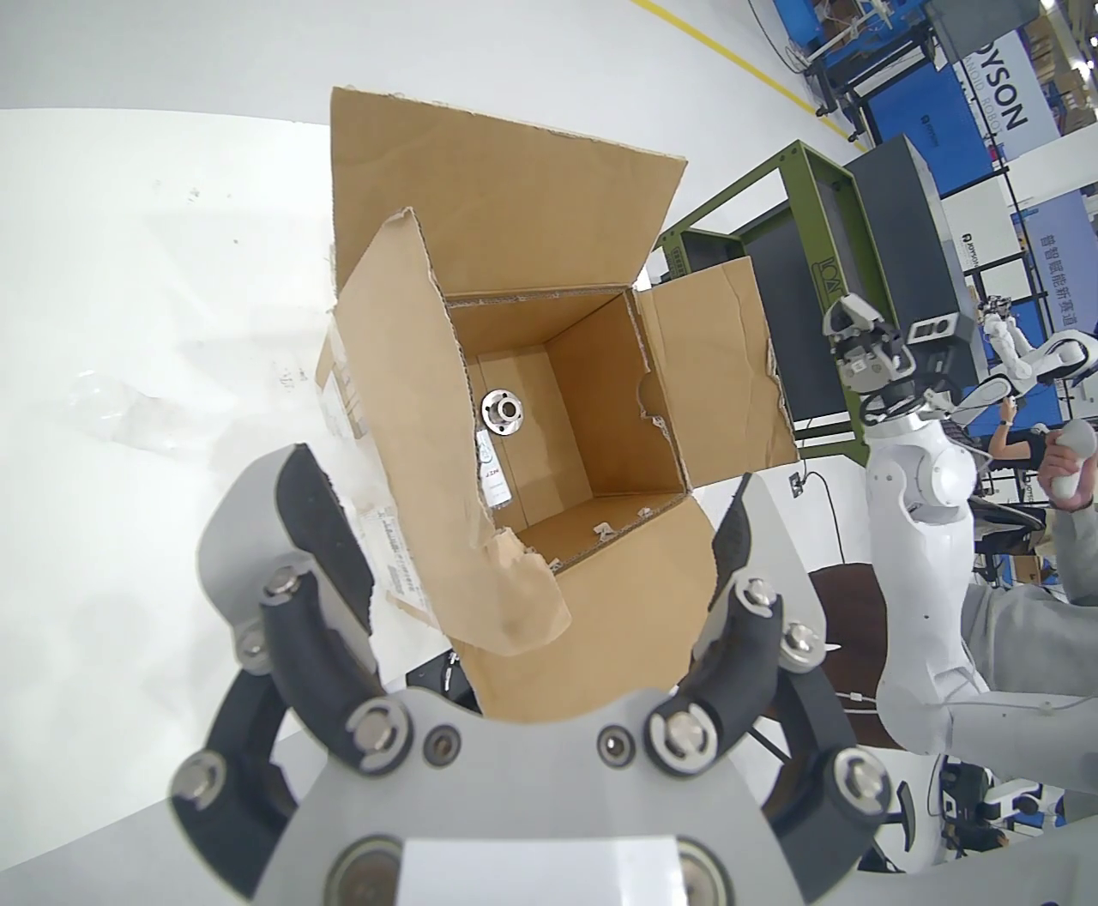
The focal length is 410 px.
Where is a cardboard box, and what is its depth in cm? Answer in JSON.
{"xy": [654, 395], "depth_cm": 44.5}
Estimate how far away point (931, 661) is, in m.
0.47
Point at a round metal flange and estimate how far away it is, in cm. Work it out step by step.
Location: (501, 410)
Opposite edges: (501, 389), (501, 435)
Span in pixels = 435 − 389 = 46 px
Physical span ≈ 5.6 cm
Depth = focal length × physical span ÷ span in pixels = 410 × 5.6 ÷ 46 = 49.9 cm
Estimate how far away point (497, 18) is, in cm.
144.9
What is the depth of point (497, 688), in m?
0.28
